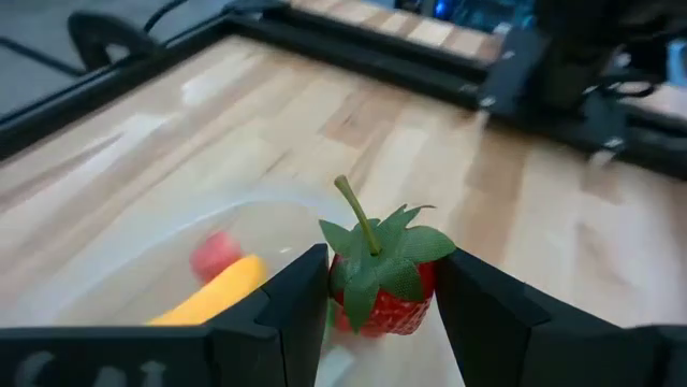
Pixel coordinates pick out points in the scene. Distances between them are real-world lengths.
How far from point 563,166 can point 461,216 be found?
4.82 inches

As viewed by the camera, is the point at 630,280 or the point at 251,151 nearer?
the point at 630,280

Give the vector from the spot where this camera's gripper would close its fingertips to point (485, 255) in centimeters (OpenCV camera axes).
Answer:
(8.4, 2.0, 12.7)

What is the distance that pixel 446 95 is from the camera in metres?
0.356

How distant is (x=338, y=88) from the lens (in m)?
0.365

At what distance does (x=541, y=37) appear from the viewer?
1.346ft

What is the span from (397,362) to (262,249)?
0.107 metres

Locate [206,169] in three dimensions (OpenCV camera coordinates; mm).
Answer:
(-110, -22, 273)

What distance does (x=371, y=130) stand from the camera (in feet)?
1.051

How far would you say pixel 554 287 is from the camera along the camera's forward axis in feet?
0.731

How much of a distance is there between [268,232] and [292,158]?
0.251ft

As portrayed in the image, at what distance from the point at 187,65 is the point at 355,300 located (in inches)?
14.78

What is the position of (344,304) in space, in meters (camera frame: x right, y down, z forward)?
(-0.001, 0.028, 0.092)

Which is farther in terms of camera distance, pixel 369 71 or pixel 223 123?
pixel 369 71

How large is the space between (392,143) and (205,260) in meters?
0.189

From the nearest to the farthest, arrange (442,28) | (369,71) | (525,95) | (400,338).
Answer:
(400,338)
(525,95)
(369,71)
(442,28)

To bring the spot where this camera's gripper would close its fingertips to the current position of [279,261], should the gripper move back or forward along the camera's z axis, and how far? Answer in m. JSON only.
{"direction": "forward", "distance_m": 0.112}

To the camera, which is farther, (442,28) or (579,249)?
(442,28)

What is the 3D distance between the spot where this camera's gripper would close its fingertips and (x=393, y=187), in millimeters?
168

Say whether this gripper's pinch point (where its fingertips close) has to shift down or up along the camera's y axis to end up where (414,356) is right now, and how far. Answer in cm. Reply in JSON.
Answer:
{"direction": "down", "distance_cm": 6.8}

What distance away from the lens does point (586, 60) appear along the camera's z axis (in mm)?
277

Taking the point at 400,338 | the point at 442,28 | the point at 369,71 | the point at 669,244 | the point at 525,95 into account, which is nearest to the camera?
the point at 400,338

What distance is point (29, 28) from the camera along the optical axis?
2.374m

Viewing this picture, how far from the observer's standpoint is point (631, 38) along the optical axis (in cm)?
25.5

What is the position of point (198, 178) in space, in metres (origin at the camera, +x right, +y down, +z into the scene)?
(-0.114, -0.014, 0.266)

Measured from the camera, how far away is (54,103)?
286 mm

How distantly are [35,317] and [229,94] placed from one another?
0.775ft
